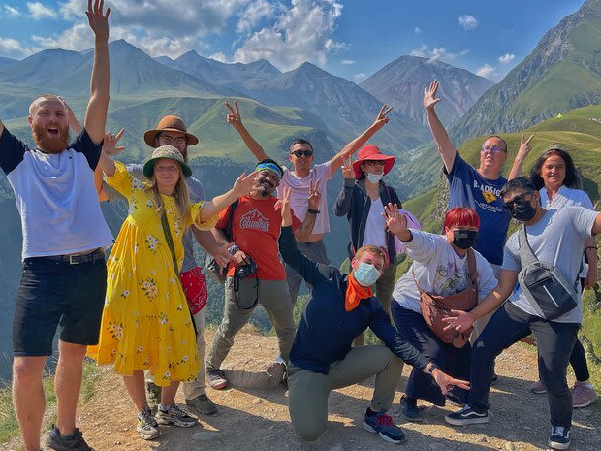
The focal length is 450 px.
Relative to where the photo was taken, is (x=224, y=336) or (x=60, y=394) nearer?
(x=60, y=394)

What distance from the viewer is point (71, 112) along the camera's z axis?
4.60 meters

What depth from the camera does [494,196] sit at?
6512 millimetres

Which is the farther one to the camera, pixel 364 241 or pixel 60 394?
pixel 364 241

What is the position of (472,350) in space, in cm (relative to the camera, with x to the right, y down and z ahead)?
(211, 154, 561)

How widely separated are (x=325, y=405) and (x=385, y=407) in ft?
2.36

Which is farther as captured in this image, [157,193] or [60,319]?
[157,193]

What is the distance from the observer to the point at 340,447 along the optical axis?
5055 millimetres

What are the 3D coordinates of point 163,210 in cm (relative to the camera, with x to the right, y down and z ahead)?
(-150, -16, 492)

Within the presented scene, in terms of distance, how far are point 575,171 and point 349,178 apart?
3.05 m

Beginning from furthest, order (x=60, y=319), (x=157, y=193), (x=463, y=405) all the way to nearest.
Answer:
(x=463, y=405)
(x=157, y=193)
(x=60, y=319)

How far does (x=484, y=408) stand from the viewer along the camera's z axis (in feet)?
18.7

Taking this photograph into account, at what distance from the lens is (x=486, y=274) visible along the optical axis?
19.0 feet

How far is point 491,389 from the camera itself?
6941 millimetres

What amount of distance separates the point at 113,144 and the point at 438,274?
429 cm

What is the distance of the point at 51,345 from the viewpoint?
12.5 ft

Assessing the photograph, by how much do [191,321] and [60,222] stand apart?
1.78 metres

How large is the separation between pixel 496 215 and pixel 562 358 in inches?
85.1

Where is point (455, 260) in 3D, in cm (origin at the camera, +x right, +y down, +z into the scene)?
(192, 43, 566)

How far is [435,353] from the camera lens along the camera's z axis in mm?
5673

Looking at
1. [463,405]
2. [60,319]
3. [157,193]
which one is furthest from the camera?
[463,405]

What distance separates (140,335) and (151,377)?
1.37 m

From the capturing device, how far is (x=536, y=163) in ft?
21.2
